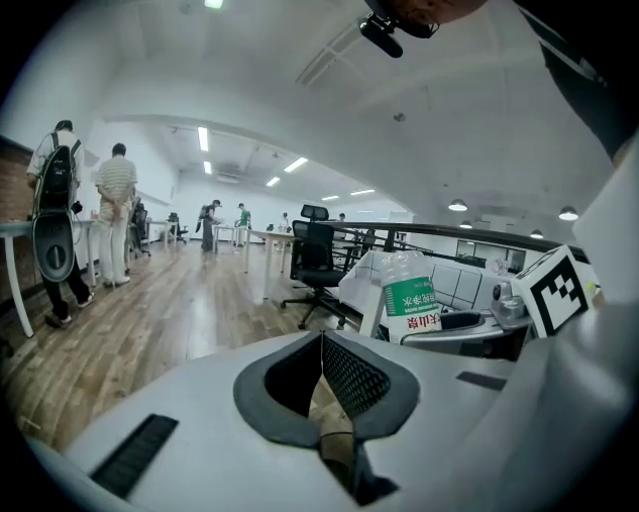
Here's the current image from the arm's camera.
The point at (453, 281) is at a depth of 0.304 m.
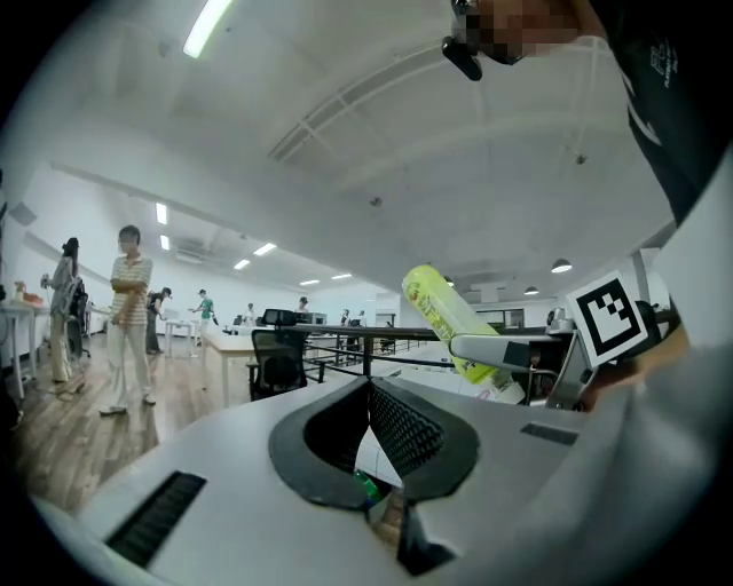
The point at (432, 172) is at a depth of 2.617 m.
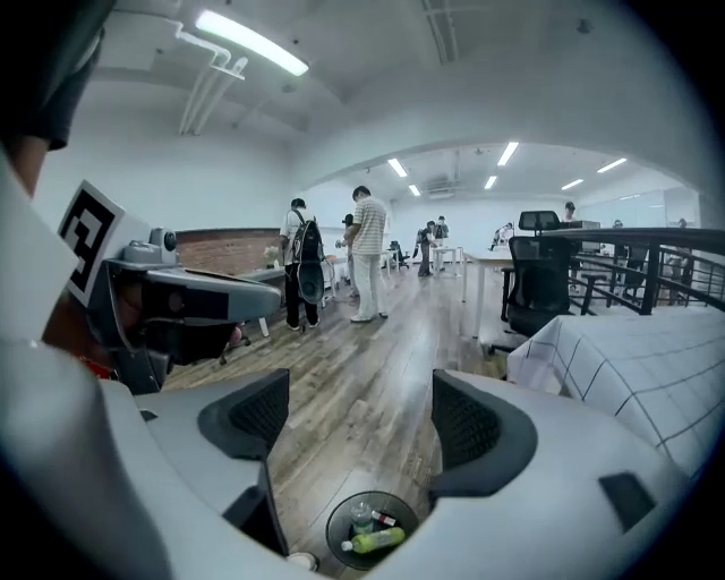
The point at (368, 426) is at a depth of 0.773 m.
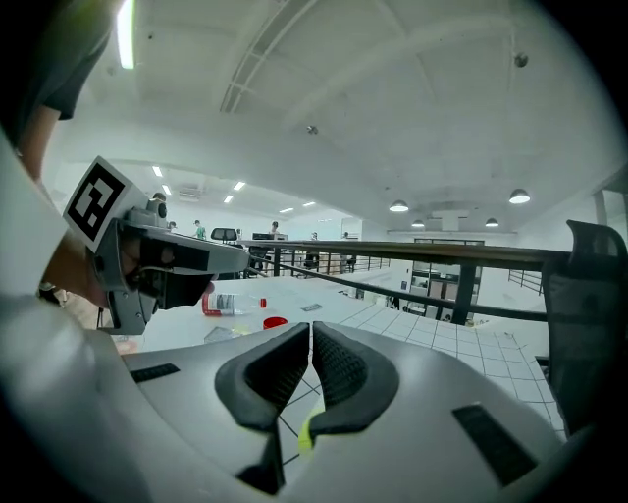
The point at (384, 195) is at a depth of 5.148 m.
